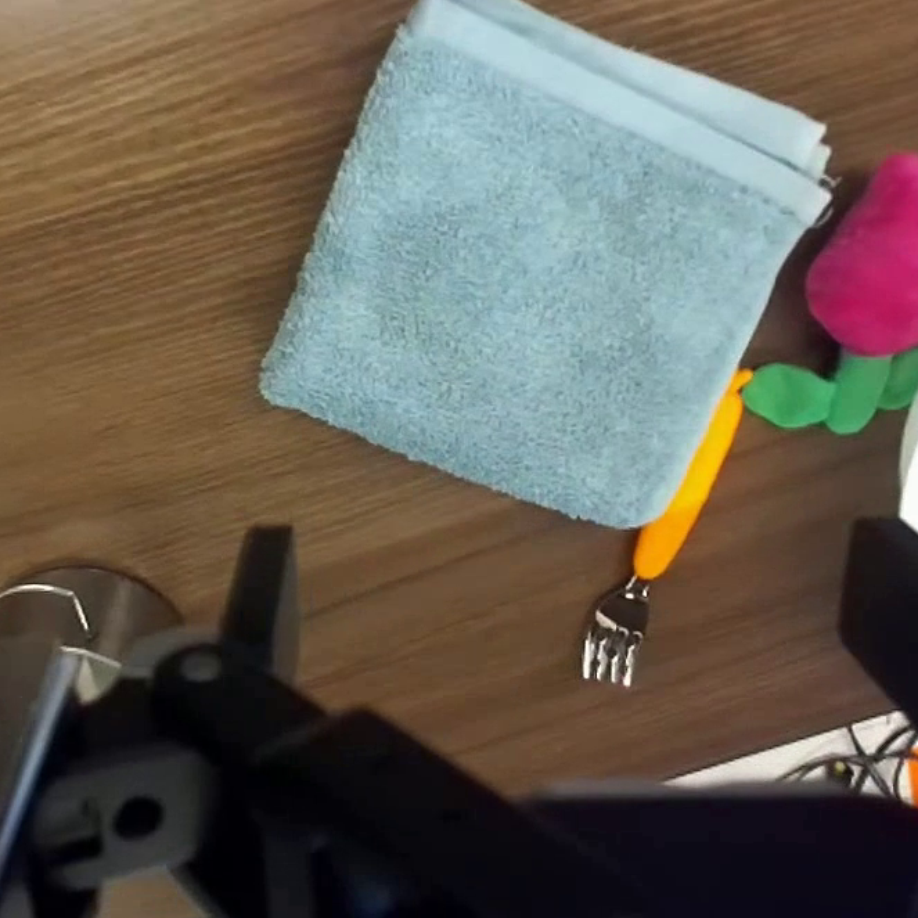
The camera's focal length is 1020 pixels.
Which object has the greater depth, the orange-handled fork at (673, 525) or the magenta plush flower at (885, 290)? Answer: The orange-handled fork is further.
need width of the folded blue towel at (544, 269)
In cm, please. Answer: 16.8 cm
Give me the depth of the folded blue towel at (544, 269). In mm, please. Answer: It's roughly 373 mm from the lens.
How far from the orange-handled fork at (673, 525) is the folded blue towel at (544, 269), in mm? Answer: Straight line: 131 mm.
